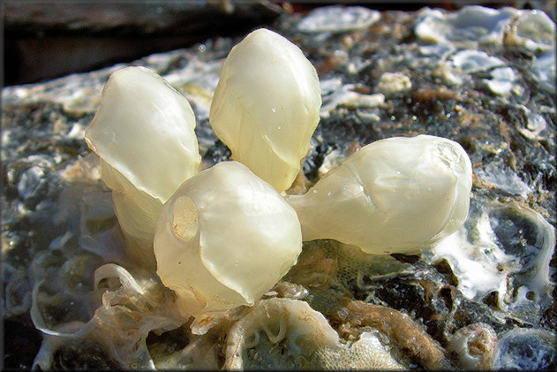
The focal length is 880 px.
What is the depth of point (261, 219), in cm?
5.6
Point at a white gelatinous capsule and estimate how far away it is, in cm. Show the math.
Position in the image: (143, 150)
Endpoints: (141, 67), (143, 263)
Apparent size = sqrt((143 - 141)**2 + (263 - 67)**2) = 196 px
Physical size ~ 1.4 cm
Depth = focal length * physical size / apparent size = 880 * 1.4 / 196 = 6.3 cm
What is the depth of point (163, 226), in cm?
5.8
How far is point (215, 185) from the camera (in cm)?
5.7
